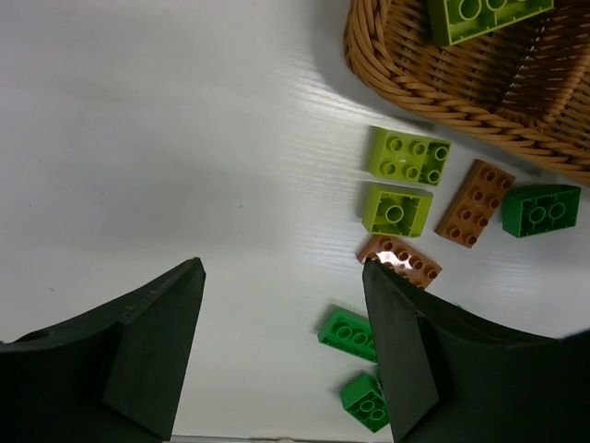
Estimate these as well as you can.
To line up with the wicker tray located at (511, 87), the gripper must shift right.
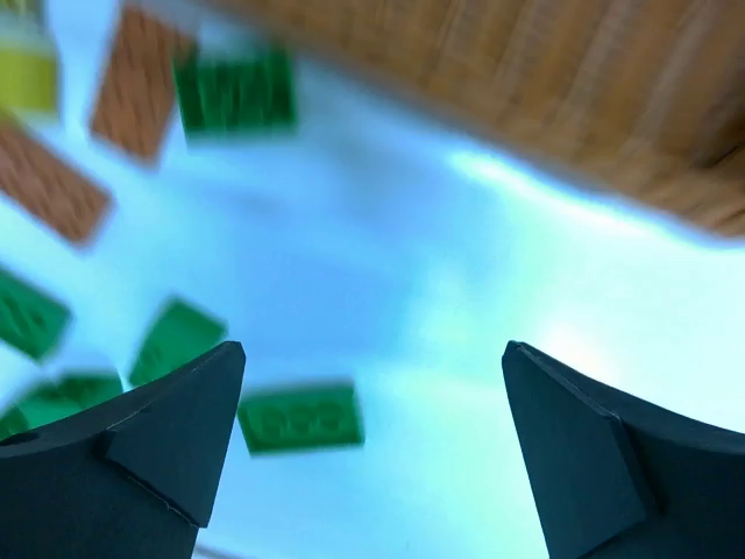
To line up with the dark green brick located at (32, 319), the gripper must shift left.
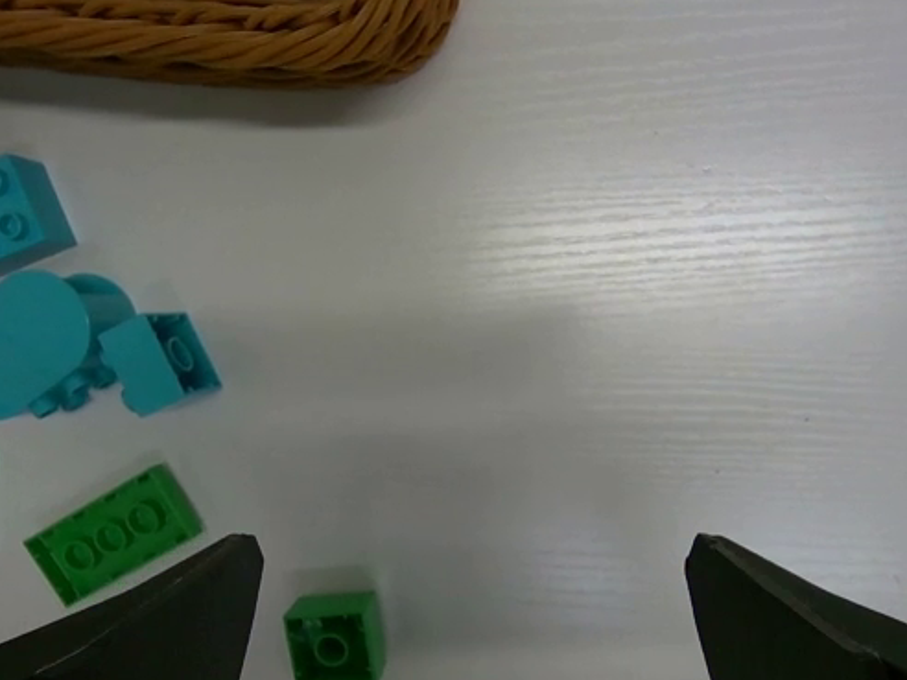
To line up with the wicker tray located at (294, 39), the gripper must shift left.
